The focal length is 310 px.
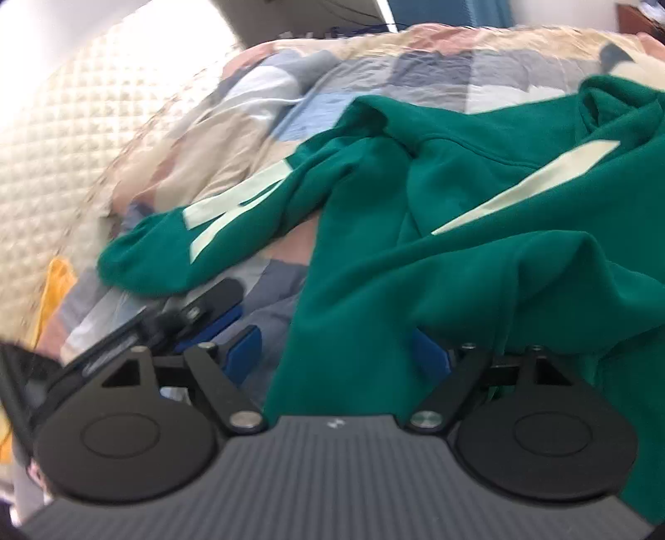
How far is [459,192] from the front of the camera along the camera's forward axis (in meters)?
0.233

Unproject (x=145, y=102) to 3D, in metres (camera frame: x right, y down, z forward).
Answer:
(-0.564, -0.468, 0.682)

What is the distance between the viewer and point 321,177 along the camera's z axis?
33.0cm

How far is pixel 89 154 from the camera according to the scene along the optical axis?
1.850 ft

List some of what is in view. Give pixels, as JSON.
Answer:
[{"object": "quilted headboard", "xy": [62, 146]}]

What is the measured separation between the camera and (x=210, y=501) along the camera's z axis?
0.113 ft

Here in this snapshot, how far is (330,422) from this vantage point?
5.8 centimetres

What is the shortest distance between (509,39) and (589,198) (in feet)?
2.173

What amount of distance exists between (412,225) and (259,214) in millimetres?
185

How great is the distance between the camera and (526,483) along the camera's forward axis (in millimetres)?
35

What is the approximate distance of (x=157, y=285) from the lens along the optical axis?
35.0 cm

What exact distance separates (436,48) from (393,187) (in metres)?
0.546

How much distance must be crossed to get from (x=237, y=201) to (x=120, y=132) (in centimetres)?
55.8

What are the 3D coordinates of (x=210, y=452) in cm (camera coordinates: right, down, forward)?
(-2.4, 3.5, 4.5)

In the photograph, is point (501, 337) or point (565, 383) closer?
point (565, 383)

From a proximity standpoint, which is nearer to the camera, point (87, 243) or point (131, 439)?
point (131, 439)

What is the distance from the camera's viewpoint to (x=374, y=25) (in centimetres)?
116.0
